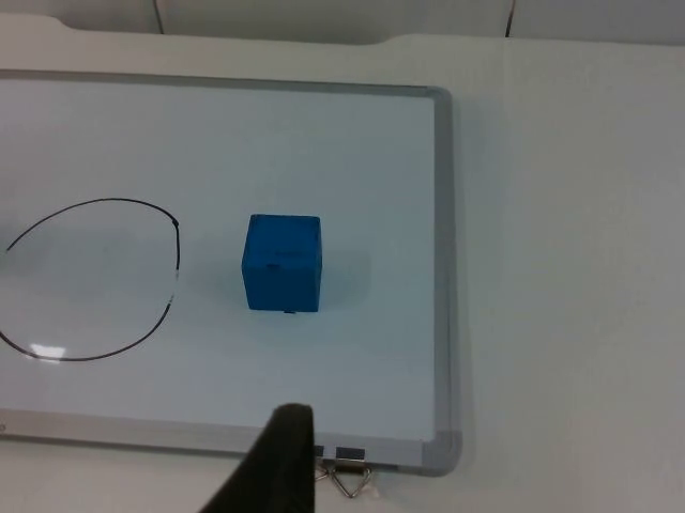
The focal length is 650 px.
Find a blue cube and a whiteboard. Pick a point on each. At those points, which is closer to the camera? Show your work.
Blue cube: pixel (282, 257), depth ≈ 42.9 cm
Whiteboard: pixel (139, 179), depth ≈ 56.1 cm
Compare the depths: 42.9 < 56.1
Closer: blue cube
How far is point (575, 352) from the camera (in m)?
0.449
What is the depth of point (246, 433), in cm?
40.7
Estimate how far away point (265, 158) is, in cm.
57.6
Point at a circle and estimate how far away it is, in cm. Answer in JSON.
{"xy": [89, 275], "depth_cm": 49.2}
